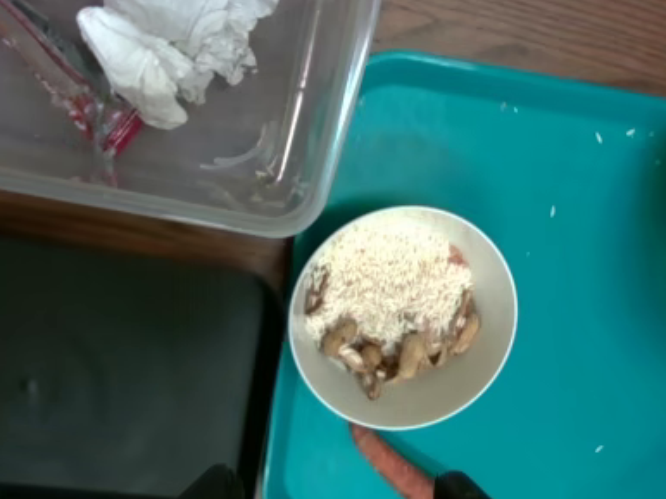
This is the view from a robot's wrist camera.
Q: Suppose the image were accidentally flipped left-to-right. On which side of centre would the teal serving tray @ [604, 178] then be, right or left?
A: left
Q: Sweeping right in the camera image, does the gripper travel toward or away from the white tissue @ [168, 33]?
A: away from
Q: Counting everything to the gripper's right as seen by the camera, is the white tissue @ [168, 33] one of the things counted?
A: no
